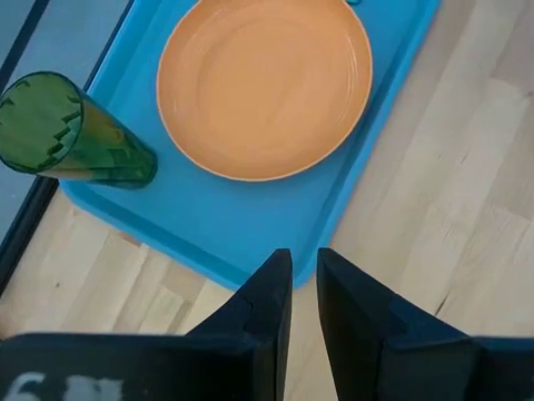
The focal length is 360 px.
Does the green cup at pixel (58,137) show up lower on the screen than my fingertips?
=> no
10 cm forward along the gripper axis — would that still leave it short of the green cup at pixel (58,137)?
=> yes
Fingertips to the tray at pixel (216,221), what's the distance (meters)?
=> roughly 0.323 m
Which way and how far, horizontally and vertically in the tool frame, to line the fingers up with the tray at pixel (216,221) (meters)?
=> 0.072 m to the left, then 0.108 m down
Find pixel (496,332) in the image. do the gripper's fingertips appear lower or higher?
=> higher
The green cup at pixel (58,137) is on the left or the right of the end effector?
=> left
